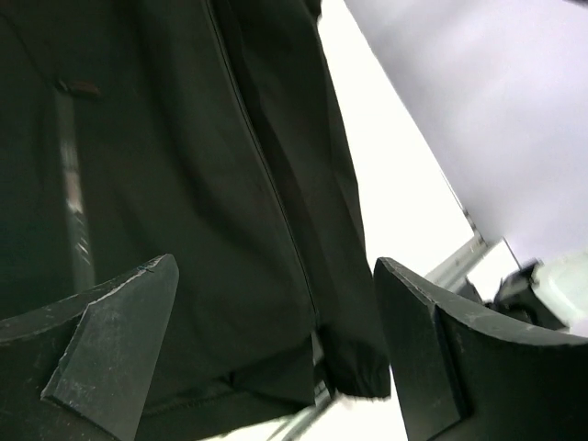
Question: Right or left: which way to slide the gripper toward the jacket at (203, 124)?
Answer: Left, as far as I can tell.

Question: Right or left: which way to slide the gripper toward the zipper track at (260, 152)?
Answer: Left, as far as I can tell.

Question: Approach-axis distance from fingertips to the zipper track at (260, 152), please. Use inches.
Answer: 7.1 inches along the approach axis.

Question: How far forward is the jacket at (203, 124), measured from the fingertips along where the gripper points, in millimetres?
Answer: Roughly 187 millimetres ahead of the tips.

